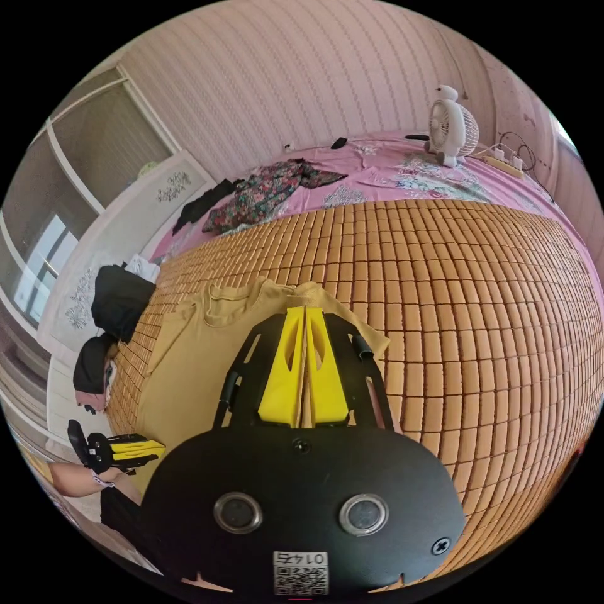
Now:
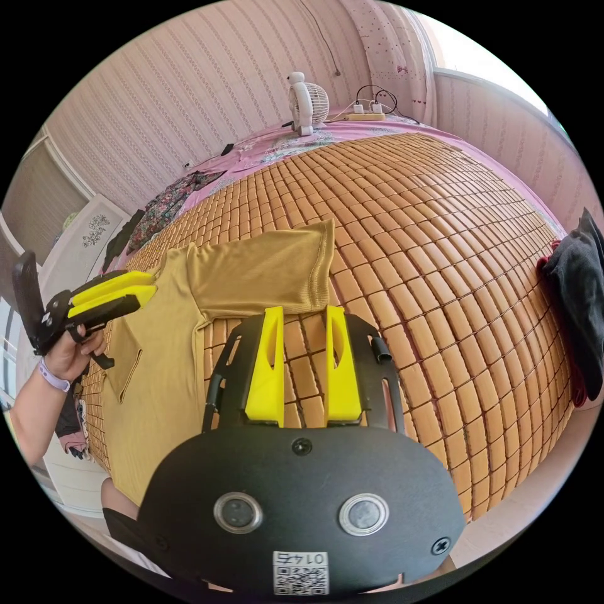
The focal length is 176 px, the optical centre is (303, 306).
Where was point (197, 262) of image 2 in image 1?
hidden
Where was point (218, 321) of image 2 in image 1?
hidden
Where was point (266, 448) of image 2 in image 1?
on the gripper
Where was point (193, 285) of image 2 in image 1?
hidden
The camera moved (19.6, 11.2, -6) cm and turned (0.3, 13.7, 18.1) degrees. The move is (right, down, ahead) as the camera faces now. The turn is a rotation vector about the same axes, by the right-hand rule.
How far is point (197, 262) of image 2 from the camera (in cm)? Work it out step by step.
Same point in image 1: hidden, so can't triangulate
Estimated depth ≈ 29.0 cm
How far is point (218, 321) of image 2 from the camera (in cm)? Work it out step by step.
Same point in image 1: hidden, so can't triangulate
Estimated depth ≈ 21.5 cm
